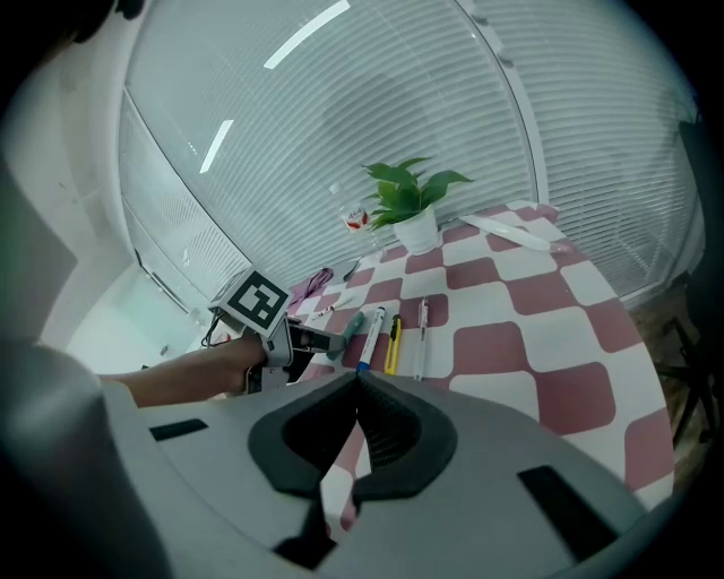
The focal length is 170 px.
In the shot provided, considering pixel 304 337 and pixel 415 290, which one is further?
pixel 415 290

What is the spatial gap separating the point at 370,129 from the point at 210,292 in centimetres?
159.7

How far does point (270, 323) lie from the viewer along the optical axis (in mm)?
174

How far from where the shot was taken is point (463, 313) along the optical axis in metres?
0.220

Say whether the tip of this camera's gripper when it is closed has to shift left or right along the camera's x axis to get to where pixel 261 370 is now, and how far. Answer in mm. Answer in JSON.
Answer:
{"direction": "left", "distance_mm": 108}

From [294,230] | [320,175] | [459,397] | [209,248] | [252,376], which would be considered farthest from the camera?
[209,248]

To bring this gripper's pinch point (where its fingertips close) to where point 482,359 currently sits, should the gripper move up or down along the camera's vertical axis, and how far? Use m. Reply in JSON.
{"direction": "down", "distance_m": 0.030}

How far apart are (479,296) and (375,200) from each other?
1.225 ft

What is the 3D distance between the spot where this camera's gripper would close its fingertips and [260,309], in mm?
126

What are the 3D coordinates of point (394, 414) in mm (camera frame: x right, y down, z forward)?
(16, 61, 69)

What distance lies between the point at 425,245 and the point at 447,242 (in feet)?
0.177

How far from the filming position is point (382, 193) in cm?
35.1

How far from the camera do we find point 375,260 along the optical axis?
48.8cm

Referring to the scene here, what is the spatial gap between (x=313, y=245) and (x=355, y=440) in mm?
603

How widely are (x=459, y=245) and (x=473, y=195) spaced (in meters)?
0.186

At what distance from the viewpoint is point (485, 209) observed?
14.33 inches

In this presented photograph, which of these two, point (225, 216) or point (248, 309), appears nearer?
point (248, 309)

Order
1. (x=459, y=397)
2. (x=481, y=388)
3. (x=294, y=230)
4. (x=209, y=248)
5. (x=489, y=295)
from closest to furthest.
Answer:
(x=459, y=397) < (x=481, y=388) < (x=489, y=295) < (x=294, y=230) < (x=209, y=248)

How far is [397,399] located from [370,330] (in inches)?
8.29

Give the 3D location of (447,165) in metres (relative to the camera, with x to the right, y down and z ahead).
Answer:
(0.215, -0.303, 0.345)

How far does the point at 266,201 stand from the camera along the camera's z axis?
54.1 centimetres

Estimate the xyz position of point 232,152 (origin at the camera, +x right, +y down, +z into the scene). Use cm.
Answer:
(-44.9, -47.4, 41.7)

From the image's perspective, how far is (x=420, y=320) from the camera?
0.250 m

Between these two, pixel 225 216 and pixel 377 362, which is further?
pixel 225 216

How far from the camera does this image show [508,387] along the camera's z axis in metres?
0.127

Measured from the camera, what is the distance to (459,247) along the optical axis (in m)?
0.323

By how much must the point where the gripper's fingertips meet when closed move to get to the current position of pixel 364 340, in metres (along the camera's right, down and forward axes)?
(0.014, 0.041, 0.183)
